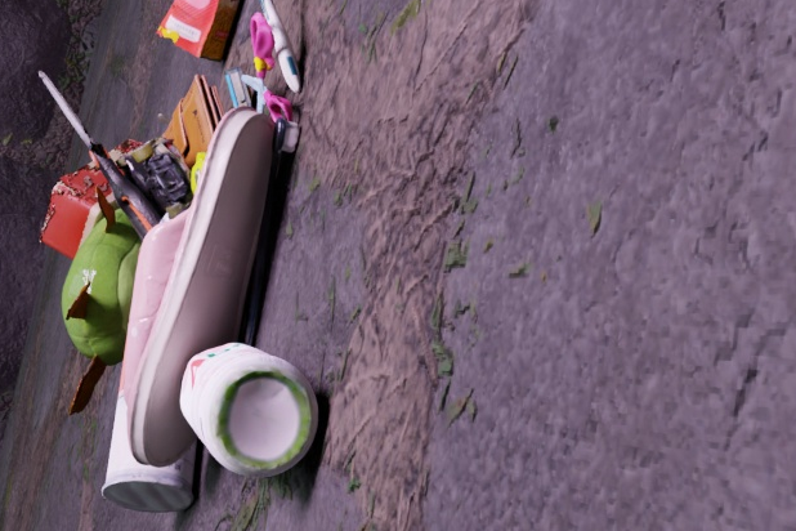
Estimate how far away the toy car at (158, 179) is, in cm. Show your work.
Opposite edges: (124, 143), (183, 209)
Actual size parallel to the image plane ≈ 8.0 cm
Apparent size = √((183 - 124)² + (209 - 143)²) = 89 px
Focal length ≈ 1180 px
Depth = focal length · actual size / apparent size = 1180 · 8.0 / 89 = 106.1 cm
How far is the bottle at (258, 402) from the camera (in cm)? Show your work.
Opposite edges: (180, 410), (318, 410)
Actual size parallel to the image plane ≈ 8.7 cm
Apparent size = 318 - 180 = 138 px
Depth = focal length · actual size / apparent size = 1180 · 8.7 / 138 = 74.4 cm
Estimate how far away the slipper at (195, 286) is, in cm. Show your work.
Opposite edges: (265, 114), (151, 466)
Actual size parallel to the image plane ≈ 27.4 cm
Apparent size = √((265 - 151)² + (466 - 114)²) = 370 px
Depth = focal length · actual size / apparent size = 1180 · 27.4 / 370 = 87.4 cm
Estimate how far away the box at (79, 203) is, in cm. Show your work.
Opposite edges: (132, 139), (62, 255)
Actual size parallel to the image plane ≈ 15.3 cm
Apparent size = √((132 - 62)² + (255 - 139)²) = 135 px
Depth = focal length · actual size / apparent size = 1180 · 15.3 / 135 = 133.7 cm
